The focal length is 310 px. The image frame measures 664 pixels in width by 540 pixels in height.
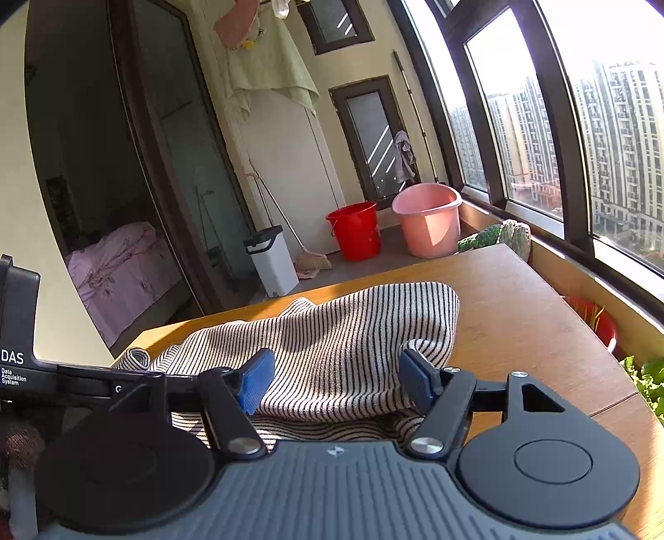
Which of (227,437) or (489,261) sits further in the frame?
(489,261)

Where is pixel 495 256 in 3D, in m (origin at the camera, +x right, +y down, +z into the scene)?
(0.187, -0.030, 0.328)

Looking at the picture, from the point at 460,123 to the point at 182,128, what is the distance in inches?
73.81

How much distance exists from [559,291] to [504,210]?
2.006 ft

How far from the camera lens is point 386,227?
2.29m

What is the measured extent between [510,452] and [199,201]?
7.333 feet

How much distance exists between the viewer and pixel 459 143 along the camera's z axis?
187.1 centimetres

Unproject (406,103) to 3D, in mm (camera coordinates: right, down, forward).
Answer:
(505, -1285, 1910)

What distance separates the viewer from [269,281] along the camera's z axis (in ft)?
6.10

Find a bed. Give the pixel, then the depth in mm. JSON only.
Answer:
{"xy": [112, 266], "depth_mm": 1441}

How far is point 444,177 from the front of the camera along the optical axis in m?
2.09

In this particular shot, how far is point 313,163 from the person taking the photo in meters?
2.11

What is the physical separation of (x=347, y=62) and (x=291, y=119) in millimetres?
609

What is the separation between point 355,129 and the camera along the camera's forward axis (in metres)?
2.05

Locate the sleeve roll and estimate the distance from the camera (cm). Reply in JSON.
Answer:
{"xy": [135, 357], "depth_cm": 29.9}

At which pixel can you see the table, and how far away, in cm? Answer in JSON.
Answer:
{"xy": [519, 316], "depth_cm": 22.3}

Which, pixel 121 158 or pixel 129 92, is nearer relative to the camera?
pixel 129 92

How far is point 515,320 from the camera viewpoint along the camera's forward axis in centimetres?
22.1

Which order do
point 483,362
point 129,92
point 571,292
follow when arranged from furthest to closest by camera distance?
point 129,92, point 571,292, point 483,362

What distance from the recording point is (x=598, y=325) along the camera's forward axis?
60.4cm
